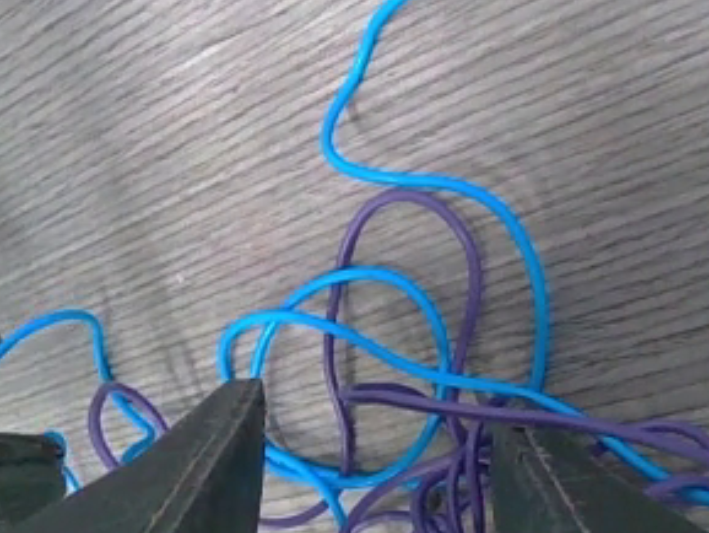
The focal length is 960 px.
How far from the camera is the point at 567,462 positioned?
109 millimetres

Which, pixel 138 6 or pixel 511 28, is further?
pixel 138 6

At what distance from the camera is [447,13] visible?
15.0 centimetres

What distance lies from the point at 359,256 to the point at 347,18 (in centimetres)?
4.0

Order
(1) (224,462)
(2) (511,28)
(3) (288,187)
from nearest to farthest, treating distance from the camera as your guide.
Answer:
(1) (224,462) → (2) (511,28) → (3) (288,187)

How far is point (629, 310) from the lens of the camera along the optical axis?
14.4 centimetres

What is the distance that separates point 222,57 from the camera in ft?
0.567

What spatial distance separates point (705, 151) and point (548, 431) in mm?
46

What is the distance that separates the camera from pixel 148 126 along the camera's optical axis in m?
0.184

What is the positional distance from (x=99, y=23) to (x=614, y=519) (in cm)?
13.9

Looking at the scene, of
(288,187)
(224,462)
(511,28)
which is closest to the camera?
(224,462)

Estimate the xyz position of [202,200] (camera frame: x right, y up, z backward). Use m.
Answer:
(-0.028, 0.012, -0.181)

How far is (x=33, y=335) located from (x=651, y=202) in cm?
13.7

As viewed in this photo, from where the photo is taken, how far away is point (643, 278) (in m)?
0.142

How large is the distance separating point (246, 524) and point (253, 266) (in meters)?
0.056

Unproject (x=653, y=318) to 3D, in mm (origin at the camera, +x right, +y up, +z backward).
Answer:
(45, -8, -142)

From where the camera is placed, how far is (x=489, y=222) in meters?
0.153

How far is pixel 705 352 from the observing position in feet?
0.457

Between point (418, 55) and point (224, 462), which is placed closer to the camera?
point (224, 462)

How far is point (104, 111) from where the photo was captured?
7.45 inches

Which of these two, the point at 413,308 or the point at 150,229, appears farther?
the point at 150,229

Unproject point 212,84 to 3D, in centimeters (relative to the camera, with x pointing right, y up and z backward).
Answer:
(-2.5, 3.3, -17.5)

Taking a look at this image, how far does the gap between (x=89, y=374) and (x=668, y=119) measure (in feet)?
0.426
